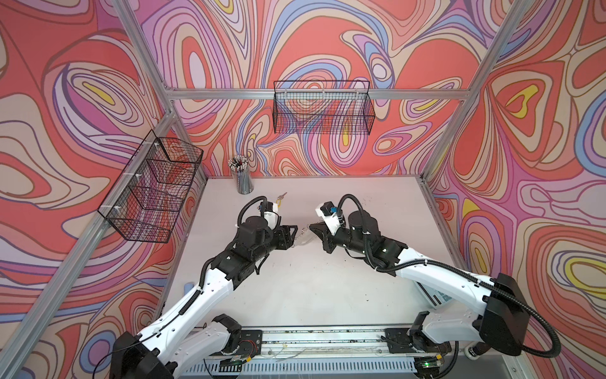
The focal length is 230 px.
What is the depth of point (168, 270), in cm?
94.8
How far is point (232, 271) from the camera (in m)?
0.53
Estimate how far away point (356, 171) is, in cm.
126.8
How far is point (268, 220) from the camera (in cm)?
68.4
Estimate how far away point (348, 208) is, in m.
1.11
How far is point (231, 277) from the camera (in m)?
0.51
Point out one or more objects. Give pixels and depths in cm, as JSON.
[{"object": "metal cup of pens", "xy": [239, 165], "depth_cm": 103.6}]
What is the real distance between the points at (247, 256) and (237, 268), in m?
0.05
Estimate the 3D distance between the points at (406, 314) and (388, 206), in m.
0.48
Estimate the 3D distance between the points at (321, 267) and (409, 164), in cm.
74.8
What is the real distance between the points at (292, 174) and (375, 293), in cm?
72.0
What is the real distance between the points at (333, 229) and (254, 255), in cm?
23.1
